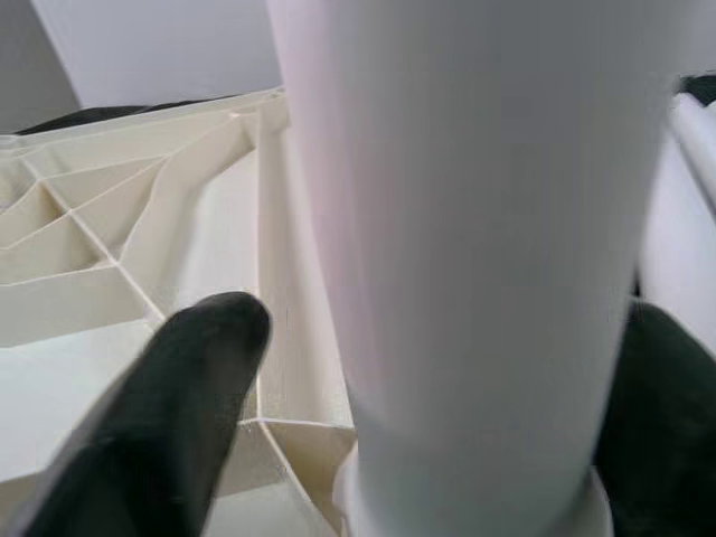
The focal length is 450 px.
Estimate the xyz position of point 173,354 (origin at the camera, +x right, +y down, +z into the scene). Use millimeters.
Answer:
(-28, 14, 68)

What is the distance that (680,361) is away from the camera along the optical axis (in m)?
0.062

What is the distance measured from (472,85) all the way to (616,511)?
0.199ft

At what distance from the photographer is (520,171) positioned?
5.4 cm

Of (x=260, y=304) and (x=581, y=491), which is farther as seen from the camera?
(x=260, y=304)

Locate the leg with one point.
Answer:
(482,246)

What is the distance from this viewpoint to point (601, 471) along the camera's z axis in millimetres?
64

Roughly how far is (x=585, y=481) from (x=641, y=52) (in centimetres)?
5.8

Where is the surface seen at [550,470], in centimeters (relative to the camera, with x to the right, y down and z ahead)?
(2.6, 2.8, 6.1)

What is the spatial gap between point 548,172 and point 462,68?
17mm

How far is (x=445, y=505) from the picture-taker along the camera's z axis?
0.064 m

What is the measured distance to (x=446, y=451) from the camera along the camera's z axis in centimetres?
6.0

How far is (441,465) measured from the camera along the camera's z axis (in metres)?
0.061

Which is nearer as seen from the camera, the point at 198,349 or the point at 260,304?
the point at 198,349

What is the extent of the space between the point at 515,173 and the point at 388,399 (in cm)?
3.3

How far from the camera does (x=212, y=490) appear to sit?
0.230ft

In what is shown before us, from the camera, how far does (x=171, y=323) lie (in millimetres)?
78

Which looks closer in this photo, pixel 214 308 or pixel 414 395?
pixel 414 395
